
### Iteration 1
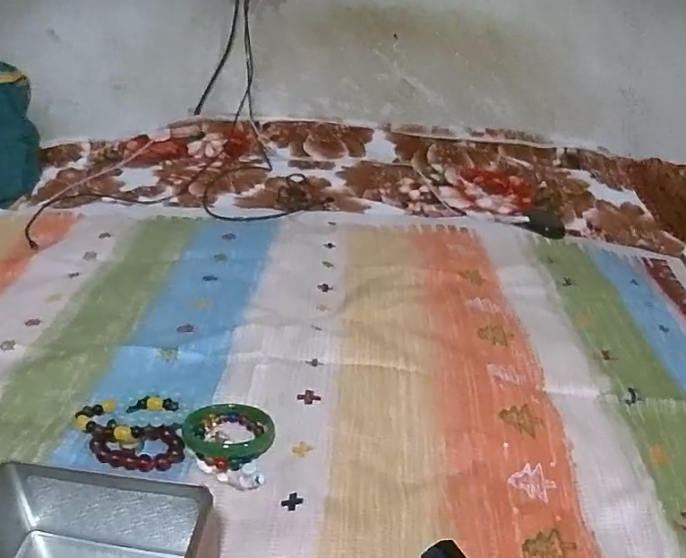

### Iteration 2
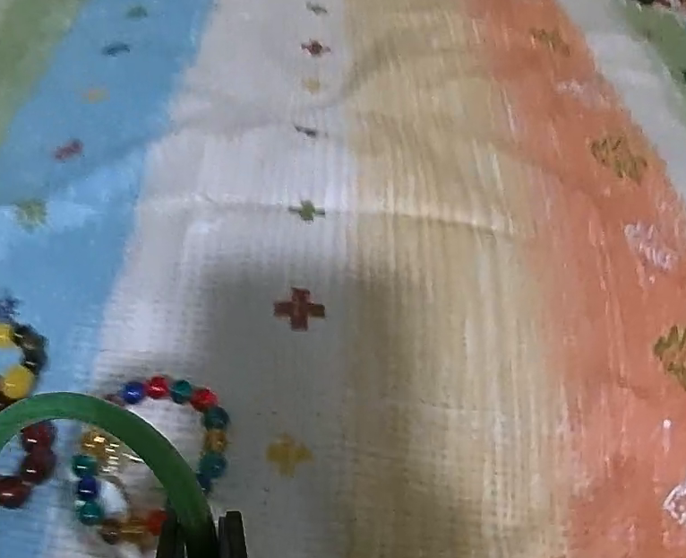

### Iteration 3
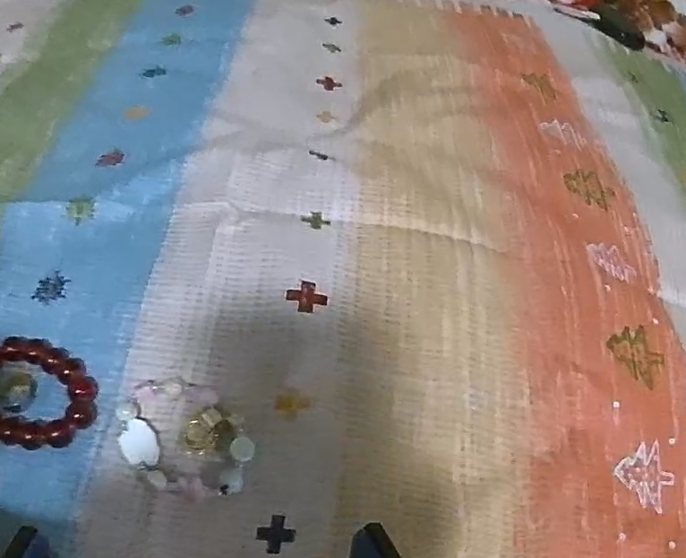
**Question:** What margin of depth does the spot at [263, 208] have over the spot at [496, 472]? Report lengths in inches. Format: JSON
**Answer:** {"estimate_in": 3.3}

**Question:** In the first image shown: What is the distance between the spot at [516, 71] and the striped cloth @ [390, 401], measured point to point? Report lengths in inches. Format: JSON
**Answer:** {"estimate_in": 35.4}

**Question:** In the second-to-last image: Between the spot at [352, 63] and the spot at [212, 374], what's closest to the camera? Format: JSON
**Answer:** {"estimate": "spot at [212, 374]"}

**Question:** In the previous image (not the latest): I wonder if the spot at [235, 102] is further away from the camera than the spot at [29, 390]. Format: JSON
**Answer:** {"estimate": true}

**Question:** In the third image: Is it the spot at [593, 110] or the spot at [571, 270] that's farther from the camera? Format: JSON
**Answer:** {"estimate": "spot at [593, 110]"}

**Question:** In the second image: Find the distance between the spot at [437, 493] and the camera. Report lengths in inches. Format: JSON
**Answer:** {"estimate_in": 7.3}

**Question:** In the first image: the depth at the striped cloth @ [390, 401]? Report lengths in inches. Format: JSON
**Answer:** {"estimate_in": 18.4}

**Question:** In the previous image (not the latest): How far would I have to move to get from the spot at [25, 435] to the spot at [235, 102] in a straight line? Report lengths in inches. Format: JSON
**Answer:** {"estimate_in": 8.6}

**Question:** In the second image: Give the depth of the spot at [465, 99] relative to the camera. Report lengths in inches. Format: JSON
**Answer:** {"estimate_in": 12.9}

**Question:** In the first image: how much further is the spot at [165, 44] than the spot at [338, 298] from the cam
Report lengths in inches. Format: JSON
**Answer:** {"estimate_in": 18.1}

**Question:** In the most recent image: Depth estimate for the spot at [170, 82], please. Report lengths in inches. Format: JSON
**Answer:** {"estimate_in": 16.1}

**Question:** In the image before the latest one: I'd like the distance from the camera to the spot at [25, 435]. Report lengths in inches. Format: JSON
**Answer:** {"estimate_in": 7.3}

